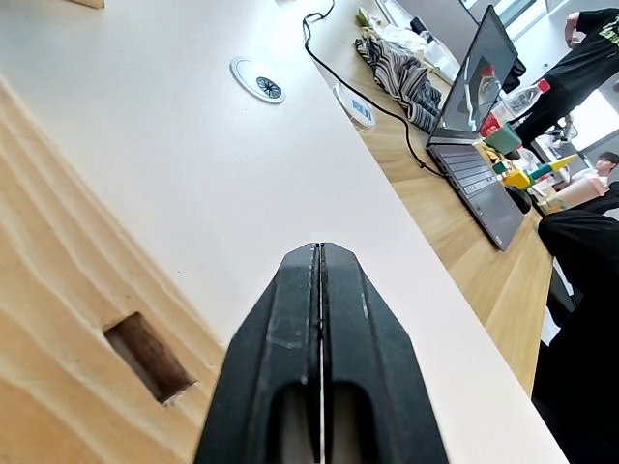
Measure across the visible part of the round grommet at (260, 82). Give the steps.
Physical span ≈ 6.8 cm
Endpoints: (235, 57), (280, 102)
Span in pixels = sqrt((280 - 235)^2 + (102 - 57)^2) = 64 px
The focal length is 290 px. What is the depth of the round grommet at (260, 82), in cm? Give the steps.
Distance = focal length * physical span / span in pixels = 290 * 6.8 / 64 = 30.8 cm
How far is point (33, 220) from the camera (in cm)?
12.5
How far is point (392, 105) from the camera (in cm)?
62.0
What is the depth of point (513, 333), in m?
0.44
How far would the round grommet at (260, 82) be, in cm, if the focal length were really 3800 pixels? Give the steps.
Distance = focal length * physical span / span in pixels = 3800 * 6.8 / 64 = 403.8 cm
